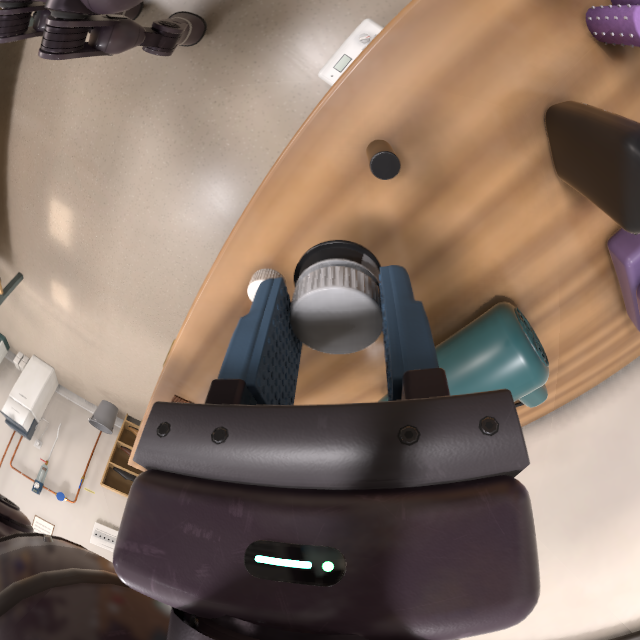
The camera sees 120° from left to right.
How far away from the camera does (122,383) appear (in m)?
2.12

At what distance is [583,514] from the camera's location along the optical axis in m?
0.26

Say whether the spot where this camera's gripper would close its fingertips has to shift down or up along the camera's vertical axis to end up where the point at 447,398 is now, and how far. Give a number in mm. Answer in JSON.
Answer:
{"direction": "down", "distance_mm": 23}

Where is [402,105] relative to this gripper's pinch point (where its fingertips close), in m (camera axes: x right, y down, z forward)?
(0.043, -0.125, 0.018)

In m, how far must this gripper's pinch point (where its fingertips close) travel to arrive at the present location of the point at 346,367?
0.21

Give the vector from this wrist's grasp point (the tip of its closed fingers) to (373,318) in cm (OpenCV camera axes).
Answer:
(1.4, 0.5, -1.2)

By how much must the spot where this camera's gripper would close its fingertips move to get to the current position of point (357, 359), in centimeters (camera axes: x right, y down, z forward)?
(3.2, 4.8, 19.1)

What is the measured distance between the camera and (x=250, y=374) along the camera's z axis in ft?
0.29

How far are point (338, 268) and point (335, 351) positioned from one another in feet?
0.12

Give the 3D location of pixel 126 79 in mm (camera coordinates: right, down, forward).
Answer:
(-668, -830, 666)

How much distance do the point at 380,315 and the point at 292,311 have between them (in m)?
0.04

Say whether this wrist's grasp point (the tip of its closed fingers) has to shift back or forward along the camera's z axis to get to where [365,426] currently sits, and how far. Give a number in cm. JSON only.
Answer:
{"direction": "back", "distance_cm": 6.9}

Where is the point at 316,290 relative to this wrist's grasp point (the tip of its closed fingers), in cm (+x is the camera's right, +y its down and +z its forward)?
(-0.9, -0.5, -1.9)

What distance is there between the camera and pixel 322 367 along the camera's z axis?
336mm

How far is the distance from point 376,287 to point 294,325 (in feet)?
0.12

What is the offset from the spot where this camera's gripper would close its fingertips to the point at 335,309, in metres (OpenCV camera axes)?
(-0.002, 0.002, -0.014)

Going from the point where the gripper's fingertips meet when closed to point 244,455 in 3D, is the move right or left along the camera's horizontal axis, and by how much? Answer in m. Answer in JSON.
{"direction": "left", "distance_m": 0.024}

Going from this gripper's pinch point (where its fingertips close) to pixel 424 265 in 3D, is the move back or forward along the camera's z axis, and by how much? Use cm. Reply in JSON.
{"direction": "forward", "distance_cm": 10.1}

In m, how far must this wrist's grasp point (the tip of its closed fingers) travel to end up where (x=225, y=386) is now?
0.06

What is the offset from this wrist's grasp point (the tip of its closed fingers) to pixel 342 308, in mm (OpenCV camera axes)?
(1, 2, -15)
